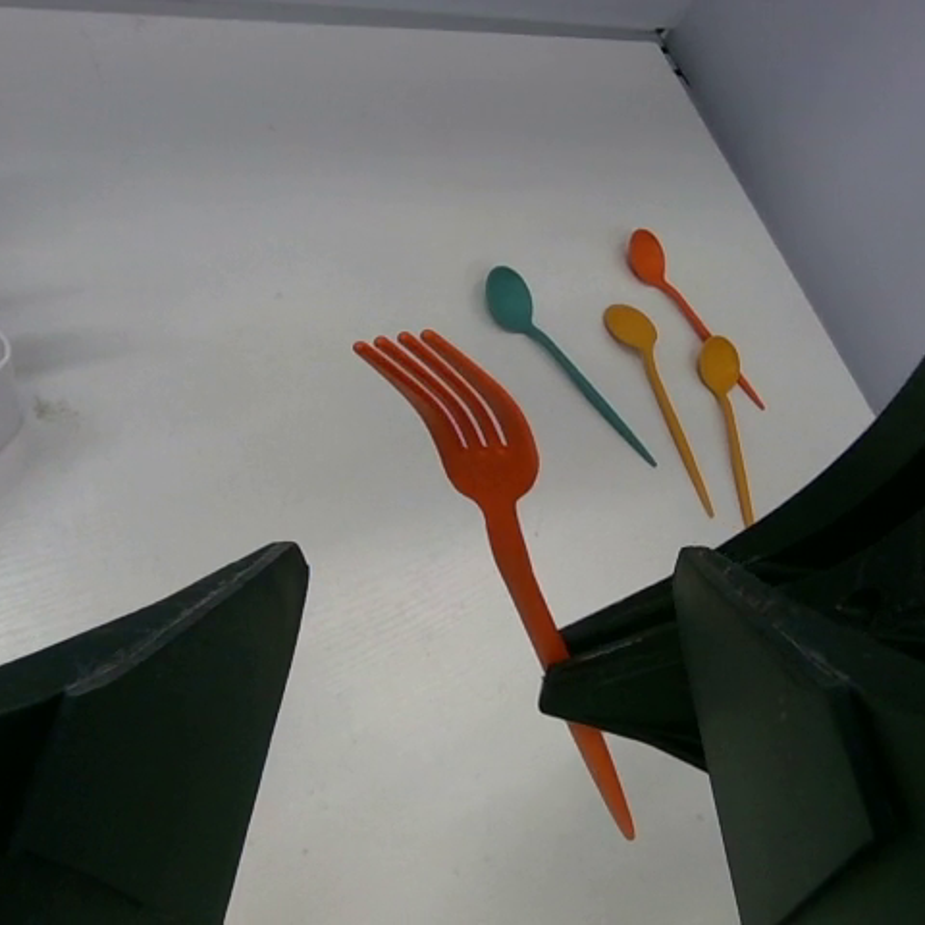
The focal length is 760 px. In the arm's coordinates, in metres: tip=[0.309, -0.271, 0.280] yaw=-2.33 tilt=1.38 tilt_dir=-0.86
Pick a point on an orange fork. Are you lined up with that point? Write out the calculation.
Orange fork: pixel (488, 465)
Spot straight below the gripper: (248, 732)
Offset right in the image ≈ -0.002 m
Offset up in the image ≈ 0.018 m
Image right, in the arm's axes = (cos(yaw), sin(yaw)) = (cos(-2.33), sin(-2.33)) = (-0.688, -0.725)
Image up, in the arm's axes = (-sin(yaw), cos(yaw)) = (0.725, -0.688)
Move = offset right × image right + offset up × image up = -0.002 × (-0.688, -0.725) + 0.018 × (0.725, -0.688) = (0.014, -0.011) m
New position = tip + move = (0.309, -0.271) + (0.014, -0.011) = (0.323, -0.282) m
Length of the move = √(0.014² + (-0.011)²) = 0.018 m
Lined up (within 0.02 m)? 0.018 < 0.02, so yes
